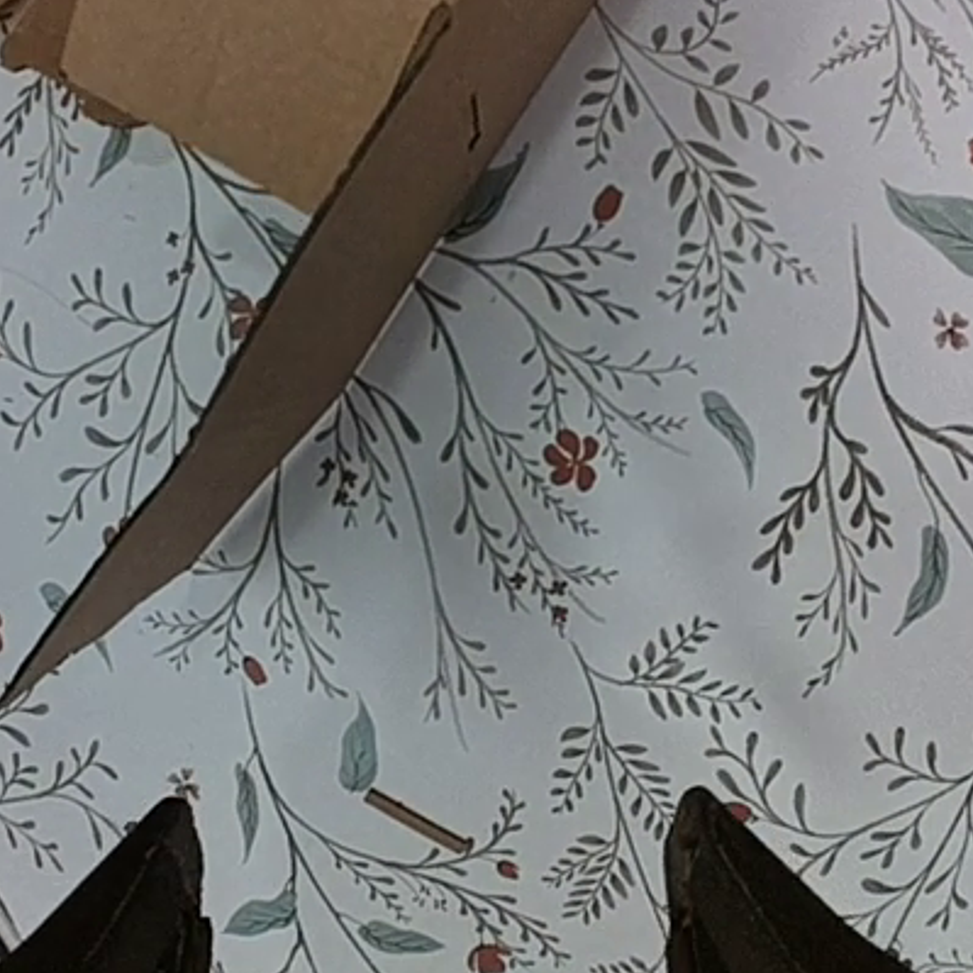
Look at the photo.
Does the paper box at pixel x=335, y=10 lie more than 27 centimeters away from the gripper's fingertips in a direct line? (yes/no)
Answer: No
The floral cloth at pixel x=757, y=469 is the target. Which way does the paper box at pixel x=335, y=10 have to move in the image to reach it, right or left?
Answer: right
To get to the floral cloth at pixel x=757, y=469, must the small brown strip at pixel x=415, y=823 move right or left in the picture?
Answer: right
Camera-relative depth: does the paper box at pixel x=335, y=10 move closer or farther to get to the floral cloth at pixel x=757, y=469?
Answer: farther
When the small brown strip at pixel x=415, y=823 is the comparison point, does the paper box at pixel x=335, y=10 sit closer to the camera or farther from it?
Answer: closer
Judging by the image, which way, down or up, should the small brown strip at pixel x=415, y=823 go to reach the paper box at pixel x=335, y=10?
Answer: up
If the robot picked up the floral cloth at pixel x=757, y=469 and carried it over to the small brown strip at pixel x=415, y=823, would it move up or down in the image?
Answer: down
